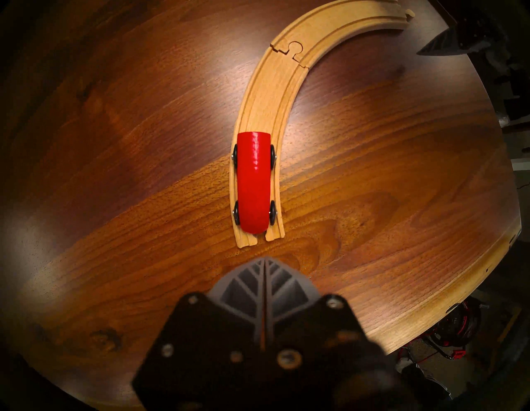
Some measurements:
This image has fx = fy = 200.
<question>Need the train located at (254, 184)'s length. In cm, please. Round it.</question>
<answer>7</answer>
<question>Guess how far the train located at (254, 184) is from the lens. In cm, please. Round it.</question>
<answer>14</answer>
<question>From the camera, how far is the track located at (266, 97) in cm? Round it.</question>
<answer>16</answer>
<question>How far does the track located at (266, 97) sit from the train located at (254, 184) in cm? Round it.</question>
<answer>7</answer>
